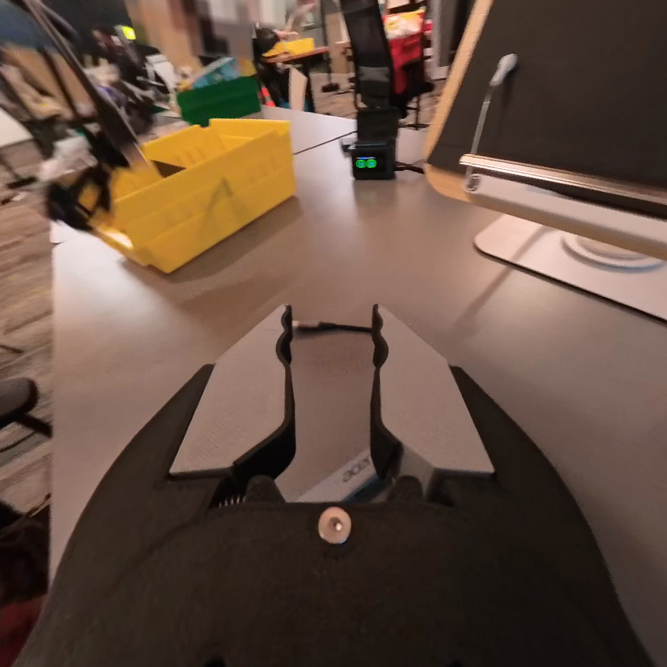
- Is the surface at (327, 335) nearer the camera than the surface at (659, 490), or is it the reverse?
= surface at (659, 490)
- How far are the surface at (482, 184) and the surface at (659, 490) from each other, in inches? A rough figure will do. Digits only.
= 9
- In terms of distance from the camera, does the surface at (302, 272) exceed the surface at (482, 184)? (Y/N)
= Y
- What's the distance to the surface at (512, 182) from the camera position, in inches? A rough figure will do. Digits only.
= 9
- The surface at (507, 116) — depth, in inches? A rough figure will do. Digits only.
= 9
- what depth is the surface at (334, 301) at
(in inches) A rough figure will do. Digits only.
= 12
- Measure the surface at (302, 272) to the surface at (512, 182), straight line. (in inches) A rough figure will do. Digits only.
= 9
